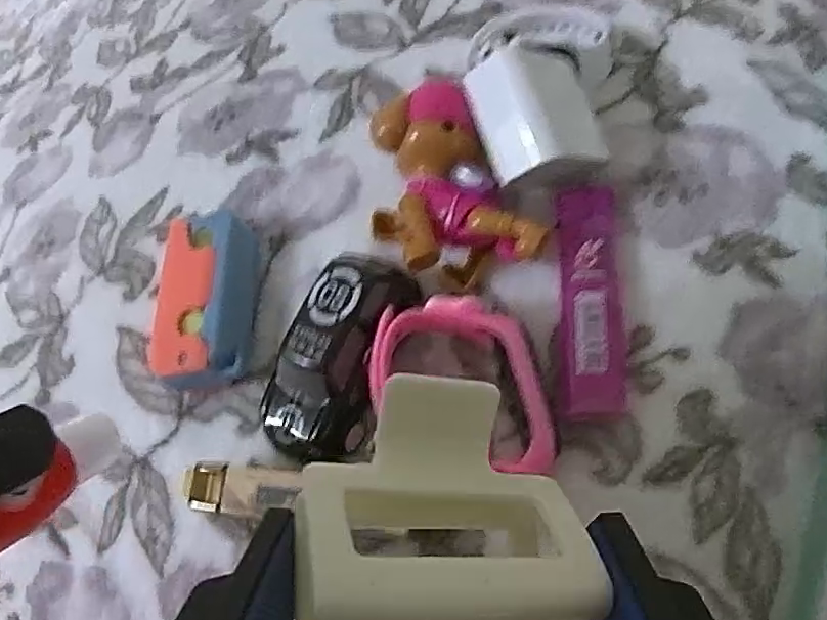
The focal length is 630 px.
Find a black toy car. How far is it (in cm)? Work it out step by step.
Position in the image: (314, 405)
Opposite edges: (298, 459), (376, 259)
Apparent span = √((376 - 298)² + (459 - 259)²) = 215 px
Actual span ≈ 7.0 cm
Depth = focal length × actual span / apparent span = 630 × 7.0 / 215 = 20.5 cm
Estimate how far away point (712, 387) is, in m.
0.183
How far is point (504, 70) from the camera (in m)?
0.189
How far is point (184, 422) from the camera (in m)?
0.229
